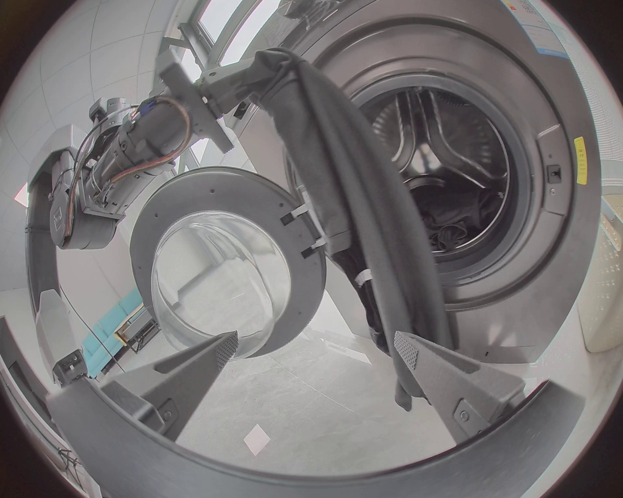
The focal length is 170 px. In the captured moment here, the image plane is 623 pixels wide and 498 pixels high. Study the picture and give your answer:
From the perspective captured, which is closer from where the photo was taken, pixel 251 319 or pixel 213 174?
pixel 213 174

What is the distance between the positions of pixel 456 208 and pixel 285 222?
33.6cm

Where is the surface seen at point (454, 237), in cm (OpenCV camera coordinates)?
(27.7, -2.1, 26.7)

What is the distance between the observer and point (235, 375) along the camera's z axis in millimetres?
630

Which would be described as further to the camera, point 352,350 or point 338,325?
point 338,325

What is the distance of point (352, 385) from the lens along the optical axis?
41.5 cm

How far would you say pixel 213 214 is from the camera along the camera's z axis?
10.82 inches

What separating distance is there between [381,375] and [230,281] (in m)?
0.489

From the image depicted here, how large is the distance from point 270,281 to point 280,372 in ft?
1.625

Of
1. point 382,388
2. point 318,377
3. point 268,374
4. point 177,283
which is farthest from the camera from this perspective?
point 268,374

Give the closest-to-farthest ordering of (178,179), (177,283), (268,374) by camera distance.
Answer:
(178,179) < (177,283) < (268,374)

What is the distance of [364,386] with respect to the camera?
394 mm

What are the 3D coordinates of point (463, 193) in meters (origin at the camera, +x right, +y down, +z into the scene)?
(0.310, -0.112, 0.263)

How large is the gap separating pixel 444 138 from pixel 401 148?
4.61 inches

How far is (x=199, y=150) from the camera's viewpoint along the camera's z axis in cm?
182.4

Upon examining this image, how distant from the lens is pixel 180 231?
0.875 ft

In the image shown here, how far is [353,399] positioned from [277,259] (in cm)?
45.6

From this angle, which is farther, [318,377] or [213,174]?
[318,377]

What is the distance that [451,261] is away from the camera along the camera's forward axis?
10.16 inches

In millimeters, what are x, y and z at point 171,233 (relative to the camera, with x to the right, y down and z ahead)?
(-270, -29, 264)

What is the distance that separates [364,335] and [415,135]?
2.063 ft

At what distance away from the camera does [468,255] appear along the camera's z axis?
23.1cm

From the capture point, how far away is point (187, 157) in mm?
2009
